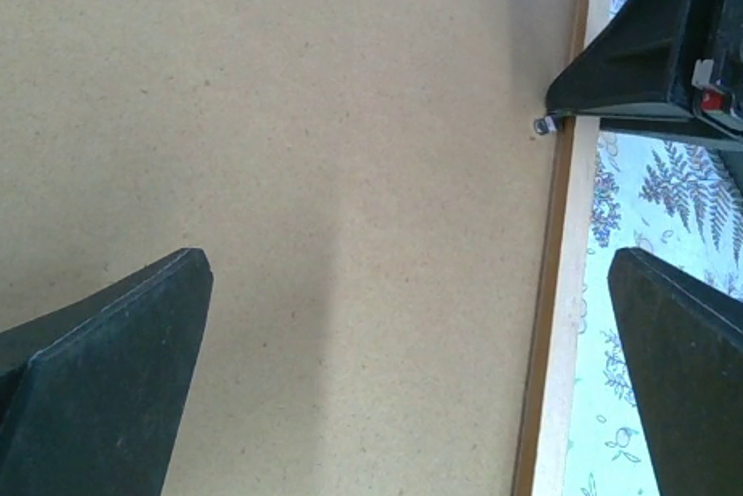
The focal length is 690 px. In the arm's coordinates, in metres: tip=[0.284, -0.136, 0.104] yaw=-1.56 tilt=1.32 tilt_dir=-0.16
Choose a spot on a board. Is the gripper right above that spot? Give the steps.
Board: at (140, 18)
Going straight down, the gripper lands at: (249, 318)
Gap right in the picture: about -0.049 m
Gap up in the picture: about 0.094 m
Picture right, in the arm's axes = (cos(yaw), sin(yaw)) = (cos(-1.56), sin(-1.56)) = (0.011, -1.000)
Picture up, in the arm's axes = (-sin(yaw), cos(yaw)) = (1.000, 0.011)
Move = gap right * picture right + gap up * picture up = -0.049 * (0.011, -1.000) + 0.094 * (1.000, 0.011) = (0.093, 0.050) m
New position = tip + move = (0.284, -0.136) + (0.093, 0.050) = (0.377, -0.086) m
Distance to move = sqrt(0.093^2 + 0.050^2) = 0.106 m
Lined up (within 0.02 m)? 0.106 >= 0.02, so no
